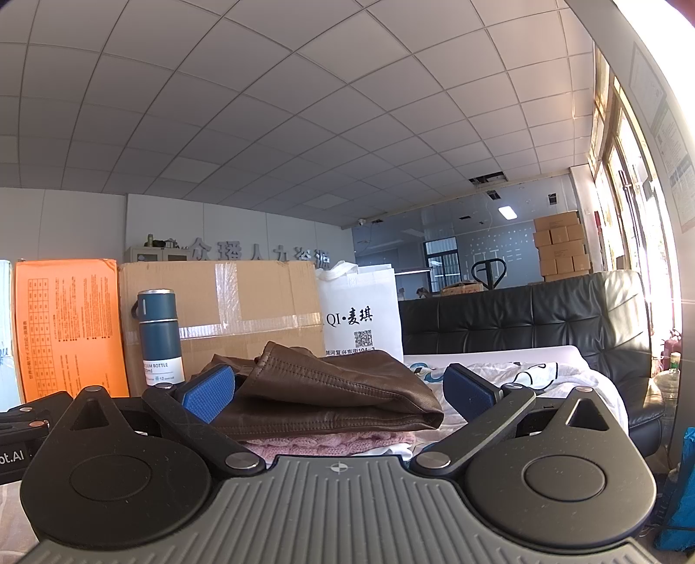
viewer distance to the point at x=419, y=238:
235.3 in
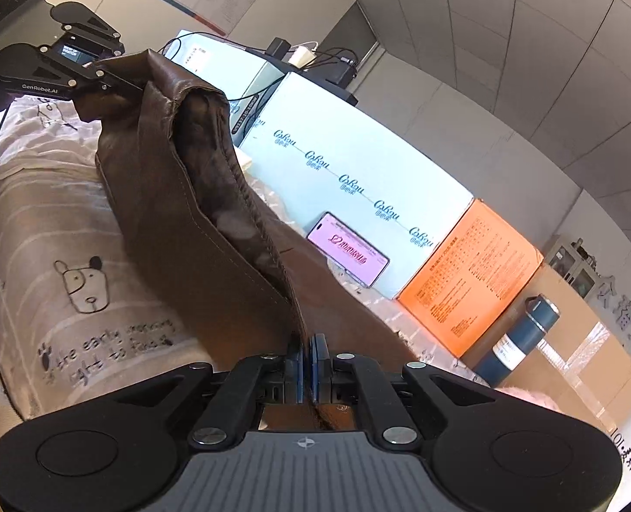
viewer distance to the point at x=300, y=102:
24.8 in
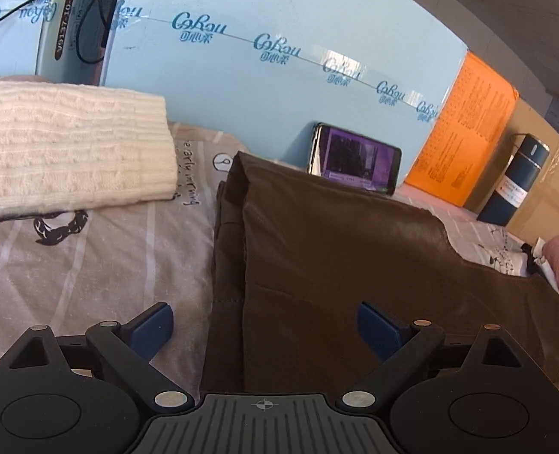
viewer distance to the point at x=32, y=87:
7.1 in
